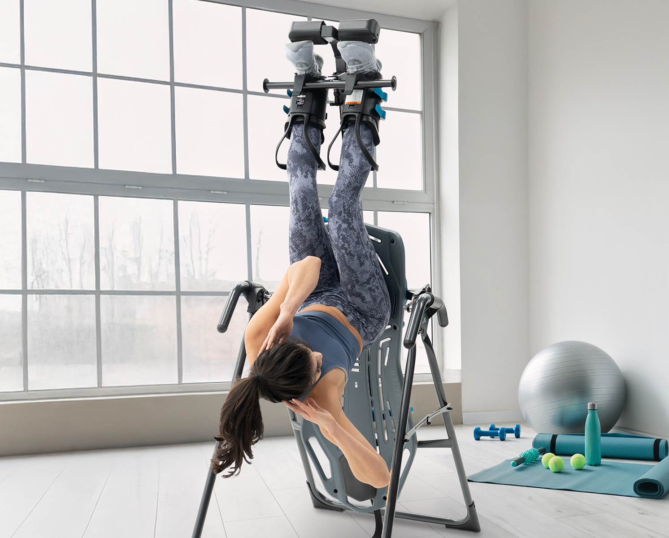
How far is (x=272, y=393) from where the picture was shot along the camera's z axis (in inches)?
57.9

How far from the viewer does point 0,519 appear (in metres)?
2.16

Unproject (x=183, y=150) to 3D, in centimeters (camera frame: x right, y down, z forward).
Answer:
(-109, -85, 375)

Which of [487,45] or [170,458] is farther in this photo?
[487,45]

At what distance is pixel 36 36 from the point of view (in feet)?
11.5

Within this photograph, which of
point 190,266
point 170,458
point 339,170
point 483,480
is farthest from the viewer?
point 190,266

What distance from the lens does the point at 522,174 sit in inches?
167

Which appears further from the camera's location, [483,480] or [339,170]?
[483,480]

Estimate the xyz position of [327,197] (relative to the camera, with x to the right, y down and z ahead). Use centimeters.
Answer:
(-5, -55, 406)

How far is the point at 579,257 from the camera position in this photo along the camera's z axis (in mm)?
3719

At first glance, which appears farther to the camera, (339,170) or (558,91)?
(558,91)

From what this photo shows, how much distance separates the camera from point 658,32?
10.4 ft

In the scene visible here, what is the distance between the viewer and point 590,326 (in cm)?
361

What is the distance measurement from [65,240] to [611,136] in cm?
370

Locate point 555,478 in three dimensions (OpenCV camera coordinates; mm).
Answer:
(1087, 1029, 2574)

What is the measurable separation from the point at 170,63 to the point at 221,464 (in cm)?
315

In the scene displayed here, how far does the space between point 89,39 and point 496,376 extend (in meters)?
3.84

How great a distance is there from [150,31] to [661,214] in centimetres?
359

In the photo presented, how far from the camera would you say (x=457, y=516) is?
84.5 inches

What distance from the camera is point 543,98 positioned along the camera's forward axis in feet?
13.5

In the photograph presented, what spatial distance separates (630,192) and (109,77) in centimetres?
356

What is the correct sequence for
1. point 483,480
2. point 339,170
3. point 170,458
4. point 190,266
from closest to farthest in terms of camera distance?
1. point 339,170
2. point 483,480
3. point 170,458
4. point 190,266

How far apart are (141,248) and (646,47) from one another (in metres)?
3.51
